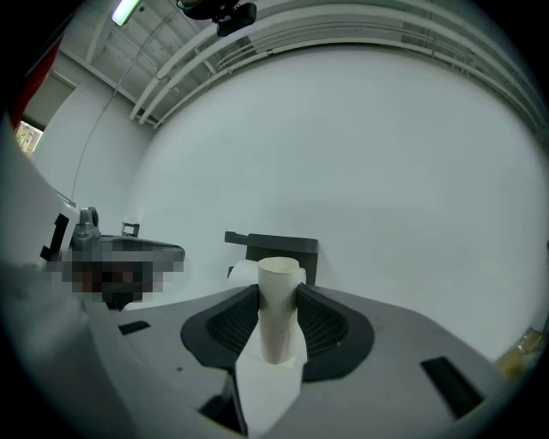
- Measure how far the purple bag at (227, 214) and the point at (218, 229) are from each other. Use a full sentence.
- I can't answer that: there isn't a purple bag in the photo.
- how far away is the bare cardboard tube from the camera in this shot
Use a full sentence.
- The camera sees the bare cardboard tube at a depth of 0.099 m.
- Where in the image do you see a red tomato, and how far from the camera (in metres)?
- No red tomato in view, so I can't say.
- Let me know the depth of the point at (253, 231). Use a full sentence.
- The camera is separated from the point at (253, 231) by 0.318 m.
